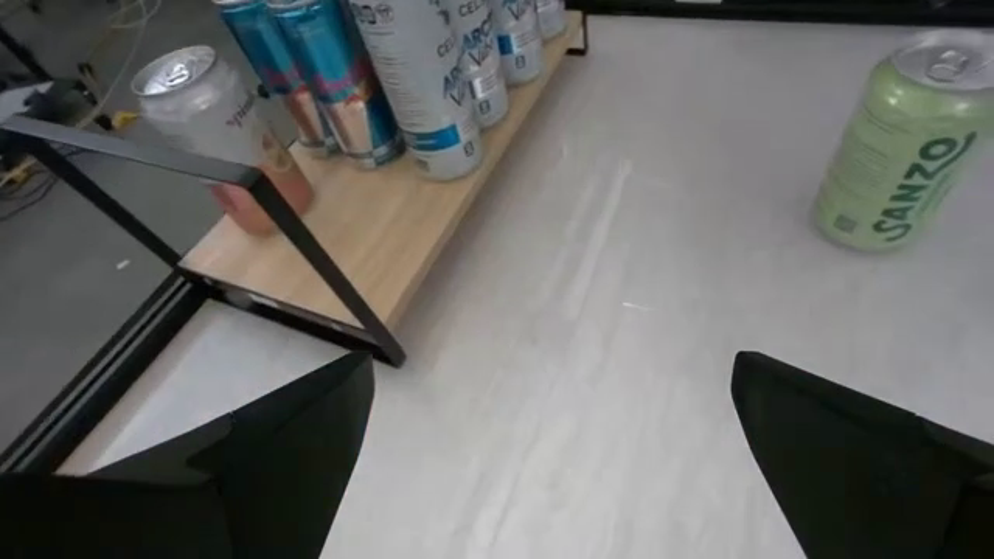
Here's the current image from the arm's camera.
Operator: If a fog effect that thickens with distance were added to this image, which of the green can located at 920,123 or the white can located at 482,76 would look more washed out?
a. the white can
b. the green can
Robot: a
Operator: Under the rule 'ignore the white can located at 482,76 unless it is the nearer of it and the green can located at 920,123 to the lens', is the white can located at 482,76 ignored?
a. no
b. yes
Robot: b
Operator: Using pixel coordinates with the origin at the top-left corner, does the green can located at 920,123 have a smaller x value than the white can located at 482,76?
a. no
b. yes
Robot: a
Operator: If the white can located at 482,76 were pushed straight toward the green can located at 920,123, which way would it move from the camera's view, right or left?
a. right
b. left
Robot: a
